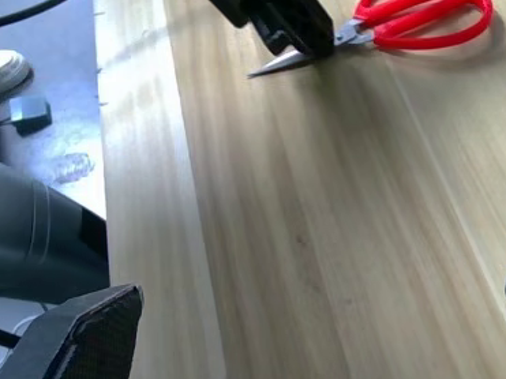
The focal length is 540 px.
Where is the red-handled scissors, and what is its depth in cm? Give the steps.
Location: (385, 25)
Edges: (358, 4), (491, 4)
Size in the image = 491 − 358 = 133 px
Real size ≈ 8.5 cm
Distance from the camera = focal length × real size ÷ size in the image = 540 × 8.5 ÷ 133 = 34.5 cm
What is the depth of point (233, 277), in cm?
28.1
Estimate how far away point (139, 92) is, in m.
0.357
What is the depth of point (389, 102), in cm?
32.4
